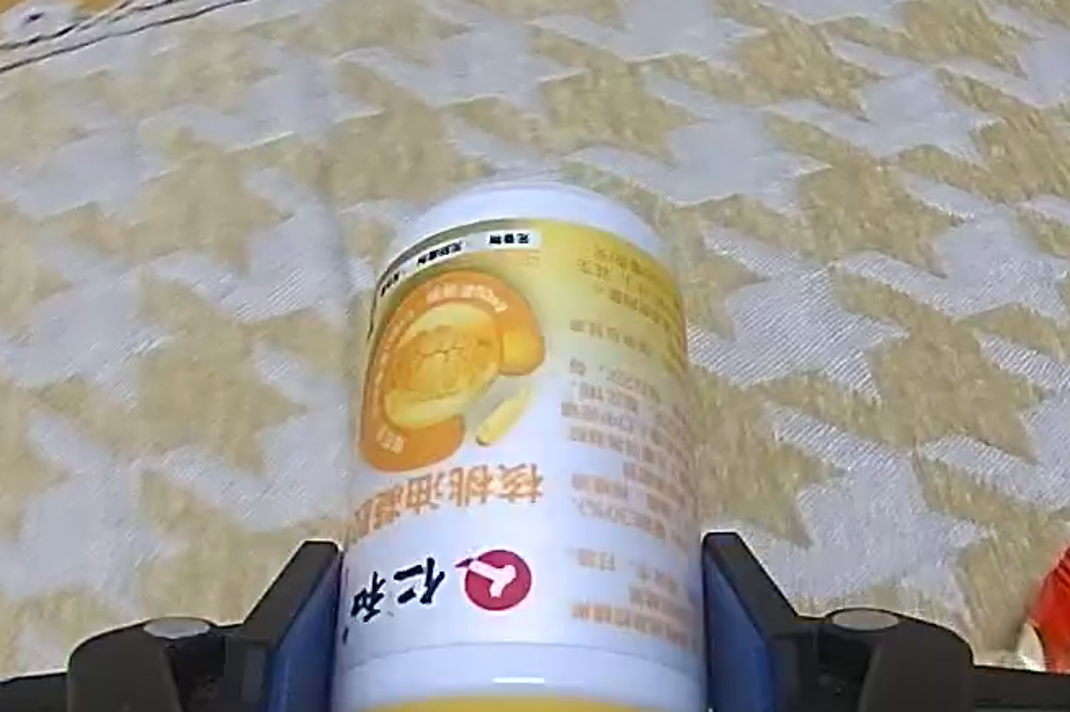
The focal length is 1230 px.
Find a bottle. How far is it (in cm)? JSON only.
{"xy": [517, 680], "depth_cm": 11.7}
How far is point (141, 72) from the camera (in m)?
0.28
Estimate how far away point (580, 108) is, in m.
0.26
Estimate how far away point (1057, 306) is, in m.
0.23
